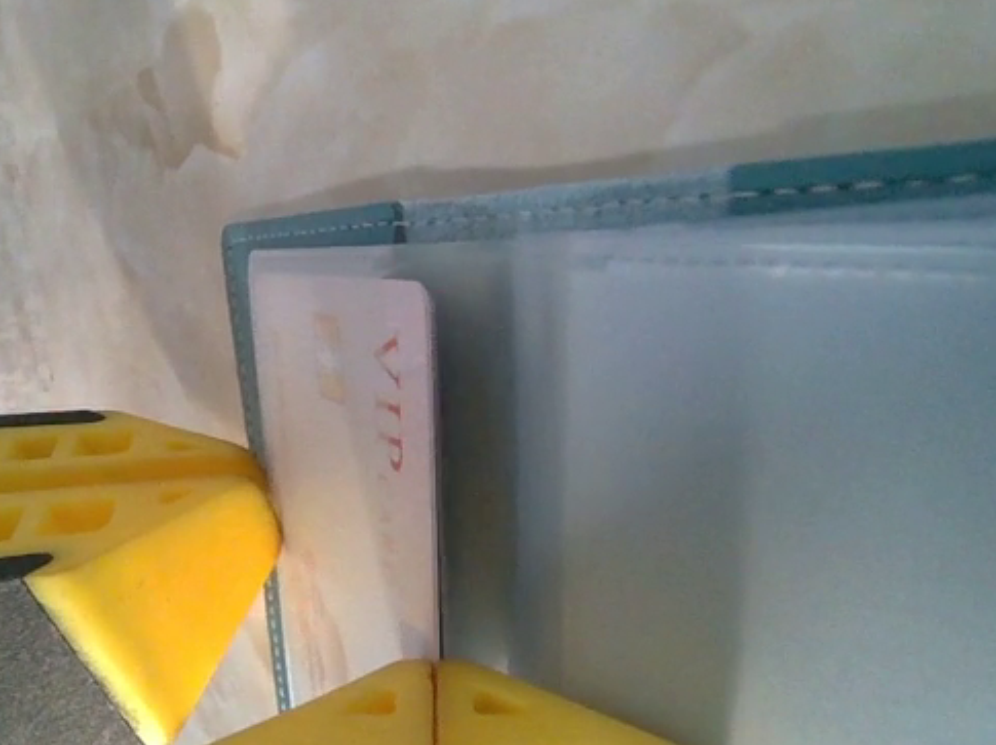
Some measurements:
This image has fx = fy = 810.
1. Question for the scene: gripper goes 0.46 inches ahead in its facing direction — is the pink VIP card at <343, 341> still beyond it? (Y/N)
Y
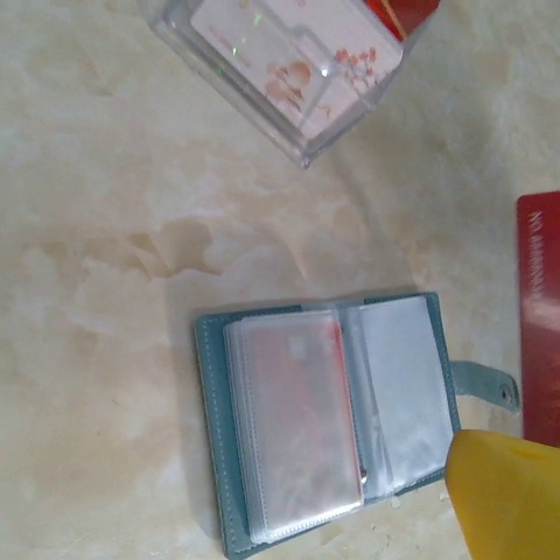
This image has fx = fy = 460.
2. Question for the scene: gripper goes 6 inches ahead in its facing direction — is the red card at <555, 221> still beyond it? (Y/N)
N
